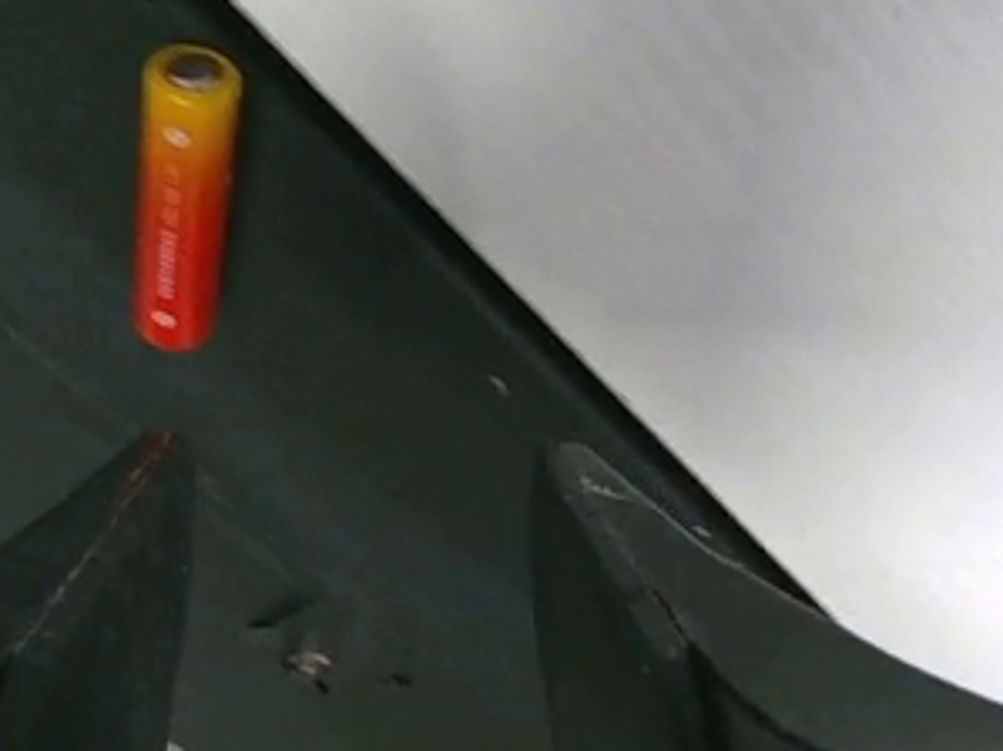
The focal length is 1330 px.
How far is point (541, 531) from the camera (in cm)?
13.5
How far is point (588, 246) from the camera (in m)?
0.16
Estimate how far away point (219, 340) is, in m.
0.18
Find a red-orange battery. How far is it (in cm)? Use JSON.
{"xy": [192, 82], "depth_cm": 14.7}
